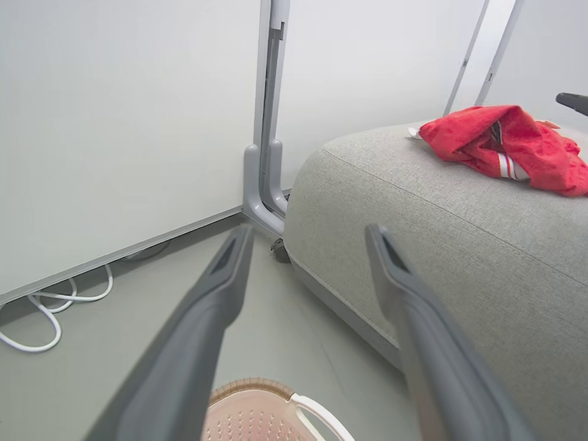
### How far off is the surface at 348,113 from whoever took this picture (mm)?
Around 920 mm.

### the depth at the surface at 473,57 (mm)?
1265 mm from the camera.

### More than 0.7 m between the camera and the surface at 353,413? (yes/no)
No.

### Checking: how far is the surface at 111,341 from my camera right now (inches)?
Roughly 21.3 in.

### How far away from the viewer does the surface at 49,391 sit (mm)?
Estimated at 463 mm.

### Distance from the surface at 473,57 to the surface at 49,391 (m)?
Roughly 1.750 m in a straight line.

